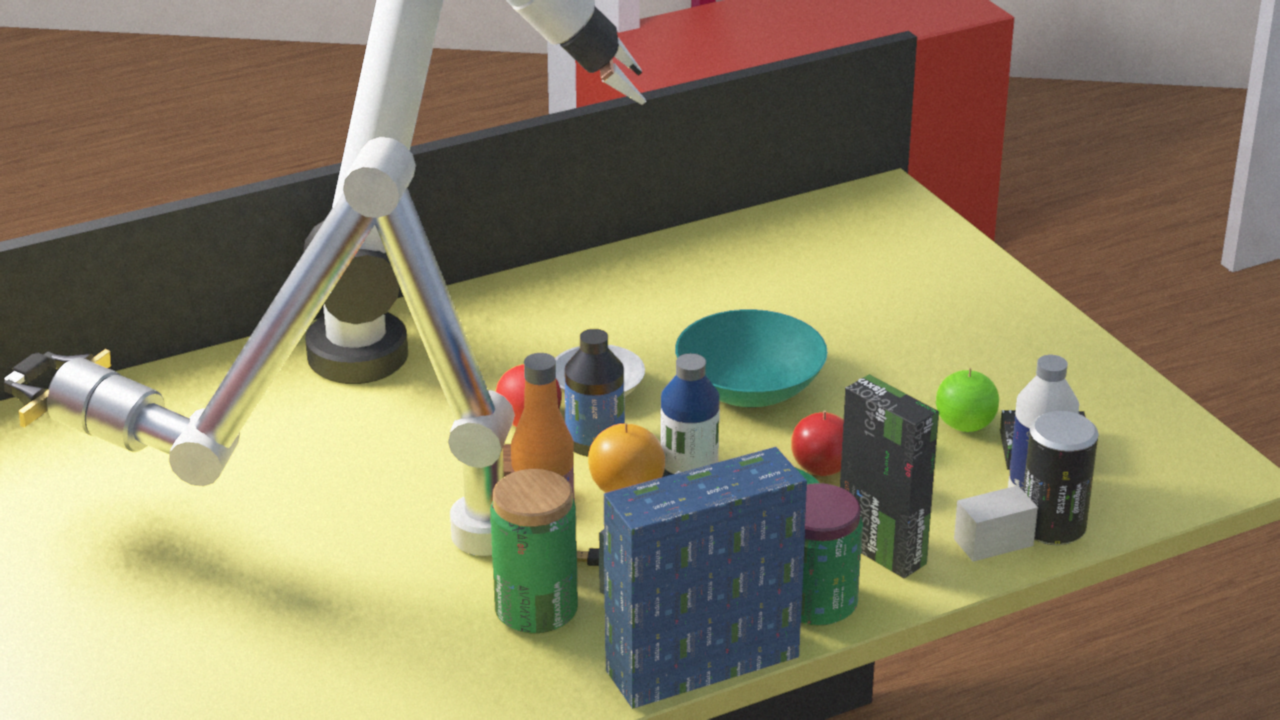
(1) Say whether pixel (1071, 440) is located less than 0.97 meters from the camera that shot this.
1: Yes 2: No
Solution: 2
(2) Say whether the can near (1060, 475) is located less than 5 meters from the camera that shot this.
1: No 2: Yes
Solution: 2
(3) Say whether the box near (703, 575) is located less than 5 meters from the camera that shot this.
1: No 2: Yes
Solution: 2
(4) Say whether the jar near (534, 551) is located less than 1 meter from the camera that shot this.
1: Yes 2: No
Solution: 2
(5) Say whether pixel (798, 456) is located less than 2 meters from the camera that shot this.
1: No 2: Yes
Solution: 1
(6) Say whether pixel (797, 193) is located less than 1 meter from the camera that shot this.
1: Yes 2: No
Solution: 2
